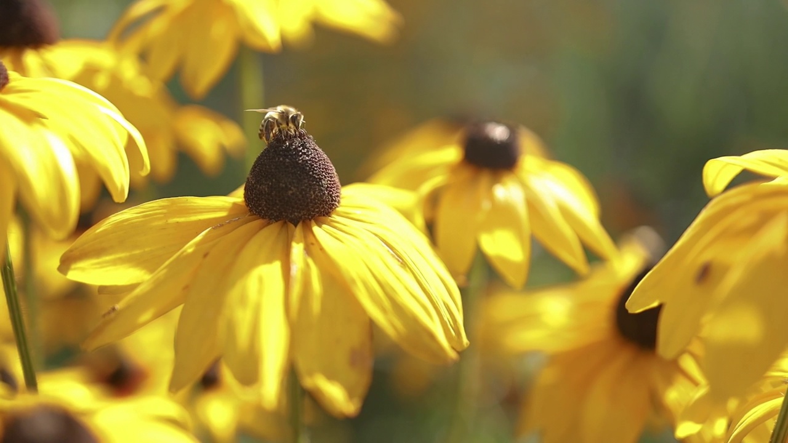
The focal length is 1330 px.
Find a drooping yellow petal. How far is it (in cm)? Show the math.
Pixel: (332, 338)
Edges: (309, 221), (345, 415)
Size in the image = √((345 − 309)² + (415 − 221)²) = 197 px
Physical size ≈ 3.7 cm
Depth = focal length × physical size ÷ size in the image = 1330 × 3.7 ÷ 197 = 25.0 cm
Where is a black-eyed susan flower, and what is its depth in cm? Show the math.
Pixel: (277, 279)
Edges: (66, 254), (460, 304)
Size in the image = √((460 − 66)² + (304 − 254)²) = 397 px
Physical size ≈ 7.8 cm
Depth = focal length × physical size ÷ size in the image = 1330 × 7.8 ÷ 397 = 26.1 cm
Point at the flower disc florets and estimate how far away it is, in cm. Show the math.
Pixel: (292, 181)
Edges: (244, 190), (335, 173)
Size in the image = √((335 − 244)² + (190 − 173)²) = 93 px
Physical size ≈ 2.0 cm
Depth = focal length × physical size ÷ size in the image = 1330 × 2.0 ÷ 93 = 28.6 cm
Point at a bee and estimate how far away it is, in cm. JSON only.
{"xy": [280, 122], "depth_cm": 28.6}
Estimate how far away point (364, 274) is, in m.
0.26
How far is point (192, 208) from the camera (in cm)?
28.2
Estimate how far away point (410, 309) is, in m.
0.25
